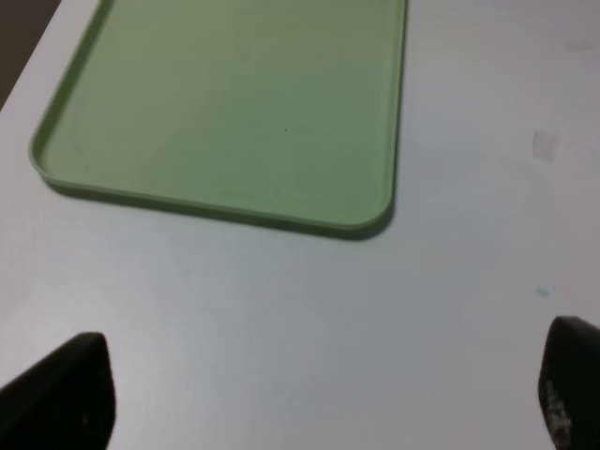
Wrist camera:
Need depth of pixel (511,417) from the camera. (Unit: millimetres) Reply in plain English.
Answer: Approximately 344 millimetres.
So how far is pixel (517,23) from pixel (242,116) (millimetres)? Reply in plain English.
Answer: About 280 millimetres, straight-line.
Which sits in front relative to the camera, pixel (517,23) or pixel (425,312)? Reply in plain English.
Answer: It's pixel (425,312).
Range to pixel (54,204) (millimetres)? Reply in plain English.
Answer: The camera is 403 millimetres from pixel (54,204).
Which of these is closer to the viewer: pixel (121,52) or pixel (458,298)? Reply in plain English.
Answer: That's pixel (458,298).
